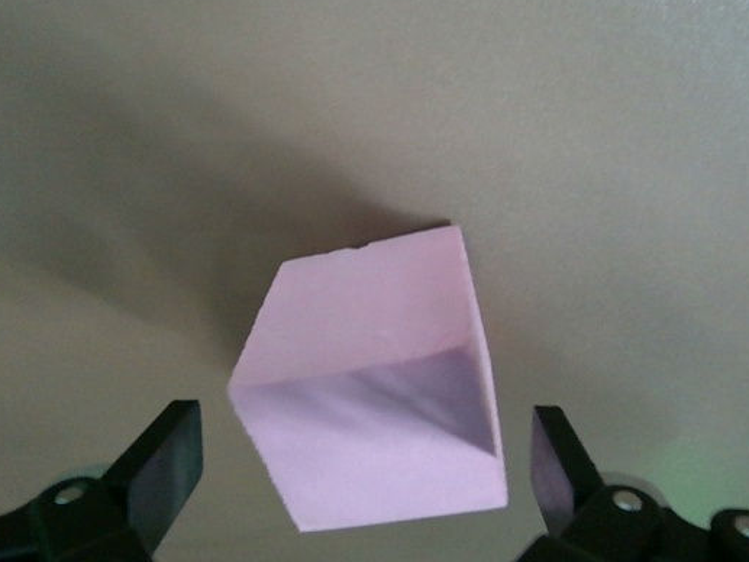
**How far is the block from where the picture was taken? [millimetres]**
135 millimeters

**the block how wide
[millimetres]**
64 millimeters

